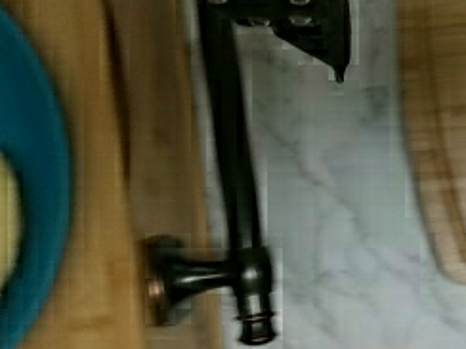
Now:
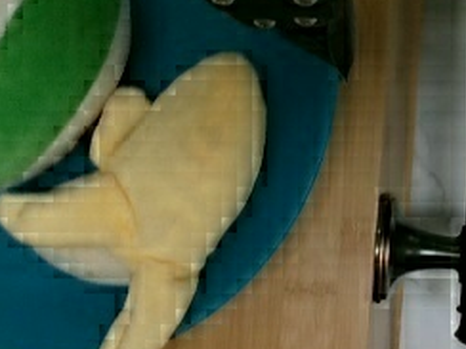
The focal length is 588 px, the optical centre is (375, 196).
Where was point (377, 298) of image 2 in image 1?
[160, 322]
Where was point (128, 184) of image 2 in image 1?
out of view
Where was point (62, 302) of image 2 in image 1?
out of view
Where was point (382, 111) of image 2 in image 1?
[126, 174]
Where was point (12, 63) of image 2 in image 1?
out of view
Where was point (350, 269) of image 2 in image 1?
[121, 302]
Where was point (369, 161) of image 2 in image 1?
[122, 214]
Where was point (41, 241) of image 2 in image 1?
out of view
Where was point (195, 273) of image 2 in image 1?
out of view
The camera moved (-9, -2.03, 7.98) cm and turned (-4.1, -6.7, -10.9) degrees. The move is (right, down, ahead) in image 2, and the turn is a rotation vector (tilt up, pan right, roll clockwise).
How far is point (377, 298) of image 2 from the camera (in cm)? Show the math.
Same point in image 1: (160, 322)
Lens distortion: small
Without the rotation = (160, 322) rotated by (4.1, 6.7, 10.9) degrees = (222, 241)
Parallax in x = 222 − 377 = -155 px
Pixels from centre = 222 − 375 = -153 px
Depth = (focal length × move right − pixels from centre × move ahead) / parallax = (588 × (-9) − (-153) × 7.98) / (-155) = (-5292 − (-1220.94)) / (-155) = -4071.06 / (-155) = 26.3 cm
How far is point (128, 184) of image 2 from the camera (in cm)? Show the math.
Same point in image 1: out of view, so can't triangulate
Estimated depth ≈ 20.9 cm
